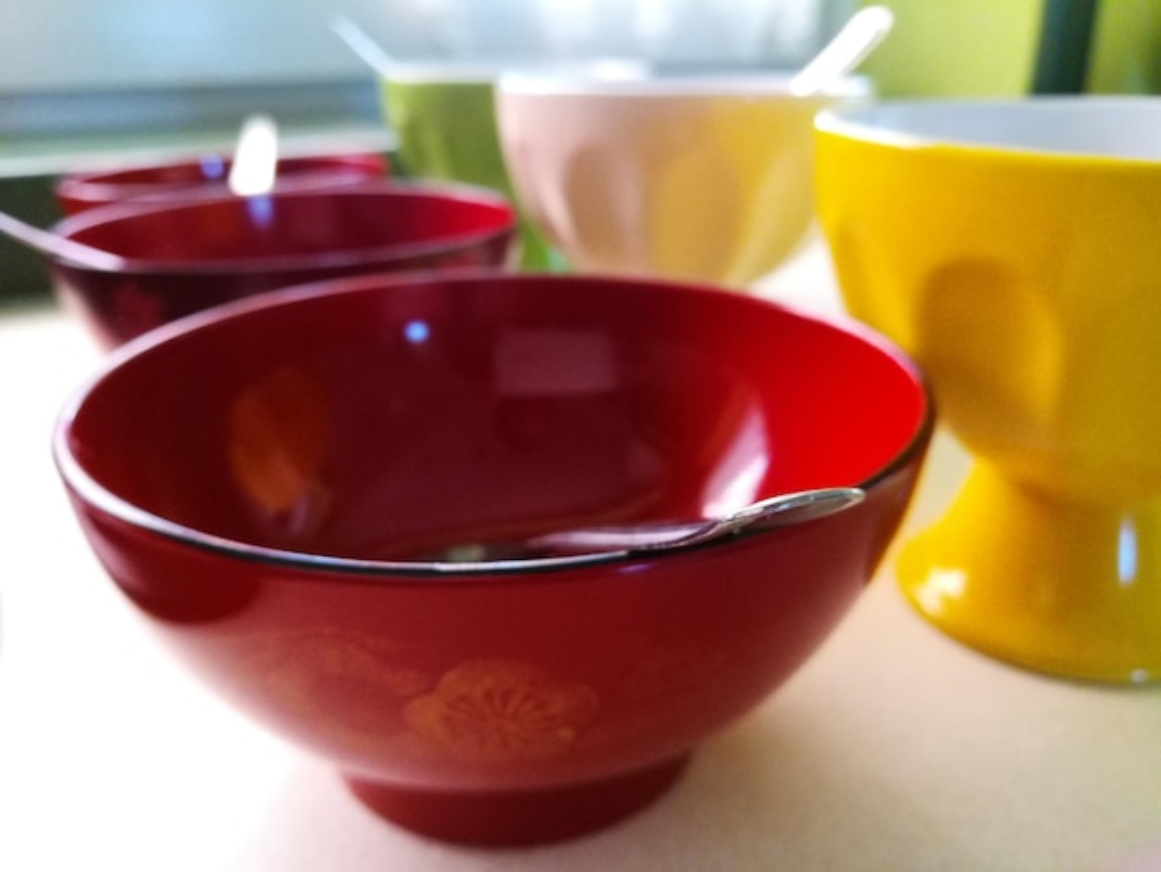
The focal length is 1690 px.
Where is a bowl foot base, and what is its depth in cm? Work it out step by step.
Position in the image: (518, 807)
Endpoints: (369, 807), (677, 778)
Span in pixels = √((677 − 369)² + (807 − 778)²) = 309 px
Actual span ≈ 4.2 cm
Depth = focal length × actual span / span in pixels = 1690 × 4.2 / 309 = 23.0 cm
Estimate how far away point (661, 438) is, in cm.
30.5
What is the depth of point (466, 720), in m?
0.20
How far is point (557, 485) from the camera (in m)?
0.31
